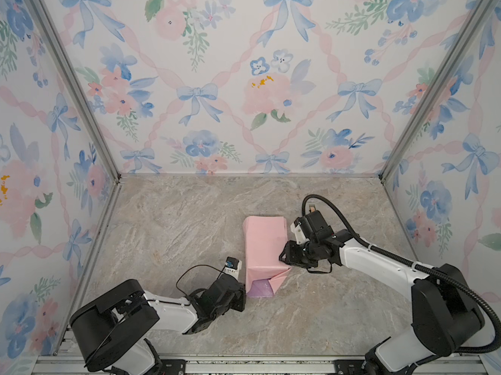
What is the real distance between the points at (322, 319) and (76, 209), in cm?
91.7
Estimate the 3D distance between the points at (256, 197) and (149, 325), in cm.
78.4
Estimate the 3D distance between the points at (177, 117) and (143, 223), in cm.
42.7
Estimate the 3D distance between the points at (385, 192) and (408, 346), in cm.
84.4
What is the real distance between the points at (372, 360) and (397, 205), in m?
0.743
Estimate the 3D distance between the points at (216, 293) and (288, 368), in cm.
32.2
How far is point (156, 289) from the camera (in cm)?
91.7
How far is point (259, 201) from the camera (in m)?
1.160
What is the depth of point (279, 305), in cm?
88.5
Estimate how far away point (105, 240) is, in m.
1.046
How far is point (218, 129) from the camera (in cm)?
111.6
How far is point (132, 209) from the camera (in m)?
1.128
